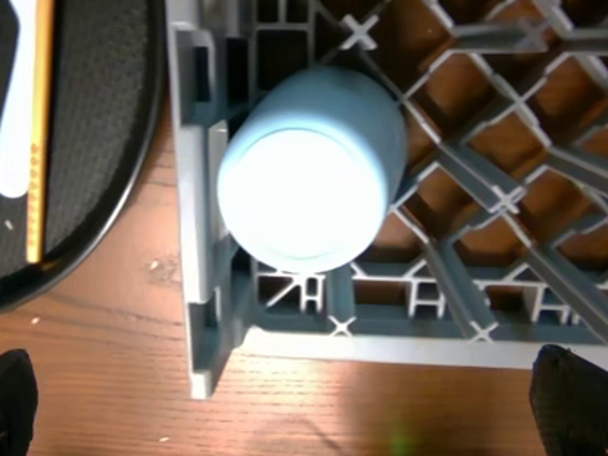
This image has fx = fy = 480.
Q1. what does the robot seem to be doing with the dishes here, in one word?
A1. racking

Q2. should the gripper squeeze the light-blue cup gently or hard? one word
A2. gently

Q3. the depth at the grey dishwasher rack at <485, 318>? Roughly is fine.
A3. 0.18m

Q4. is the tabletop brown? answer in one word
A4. yes

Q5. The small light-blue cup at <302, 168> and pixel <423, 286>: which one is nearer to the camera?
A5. the small light-blue cup at <302, 168>

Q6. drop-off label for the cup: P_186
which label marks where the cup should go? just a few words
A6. P_186

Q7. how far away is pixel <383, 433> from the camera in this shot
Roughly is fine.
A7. 0.32m

